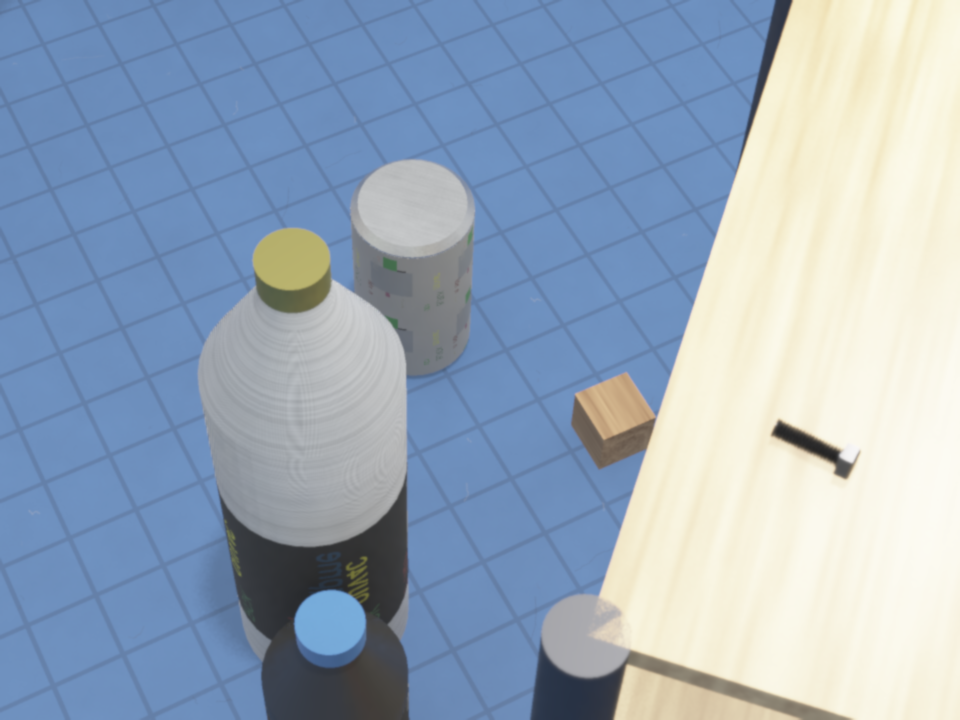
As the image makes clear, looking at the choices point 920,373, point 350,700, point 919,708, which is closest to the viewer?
point 919,708

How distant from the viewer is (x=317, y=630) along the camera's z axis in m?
0.775

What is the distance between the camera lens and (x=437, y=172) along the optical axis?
97.9cm

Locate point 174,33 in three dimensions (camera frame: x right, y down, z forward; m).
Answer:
(-0.199, -0.213, 1.193)

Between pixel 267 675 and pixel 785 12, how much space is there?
391mm

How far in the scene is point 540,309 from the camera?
42.54 inches

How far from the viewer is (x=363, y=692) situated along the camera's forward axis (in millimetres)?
797

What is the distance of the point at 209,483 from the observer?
1.010 metres

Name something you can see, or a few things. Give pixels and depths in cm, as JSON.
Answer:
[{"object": "bottle", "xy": [335, 665], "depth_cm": 77.9}, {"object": "cube", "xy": [612, 420], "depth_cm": 100.1}]

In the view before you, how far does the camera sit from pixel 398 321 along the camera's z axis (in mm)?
1003

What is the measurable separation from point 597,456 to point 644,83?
28.8cm

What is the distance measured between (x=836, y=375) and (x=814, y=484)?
3.1 cm

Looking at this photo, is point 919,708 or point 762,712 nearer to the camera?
point 919,708

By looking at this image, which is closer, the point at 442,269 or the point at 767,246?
the point at 767,246

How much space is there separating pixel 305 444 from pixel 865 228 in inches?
13.56

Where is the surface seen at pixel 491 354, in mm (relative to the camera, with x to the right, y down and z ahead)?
(7, -3, 1062)

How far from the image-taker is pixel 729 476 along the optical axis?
41.5cm

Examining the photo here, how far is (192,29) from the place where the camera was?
1.196 metres
